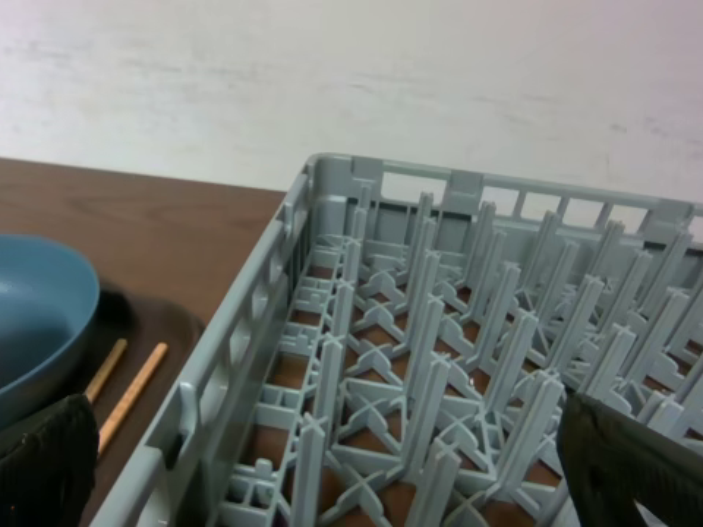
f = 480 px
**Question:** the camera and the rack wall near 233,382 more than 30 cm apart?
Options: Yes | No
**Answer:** No

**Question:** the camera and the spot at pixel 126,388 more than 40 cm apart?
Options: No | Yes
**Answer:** No

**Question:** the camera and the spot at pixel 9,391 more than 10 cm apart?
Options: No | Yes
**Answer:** Yes

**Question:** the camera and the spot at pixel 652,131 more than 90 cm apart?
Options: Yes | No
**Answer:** No

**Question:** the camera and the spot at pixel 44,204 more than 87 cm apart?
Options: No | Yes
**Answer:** No

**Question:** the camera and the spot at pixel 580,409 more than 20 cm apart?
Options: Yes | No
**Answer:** No

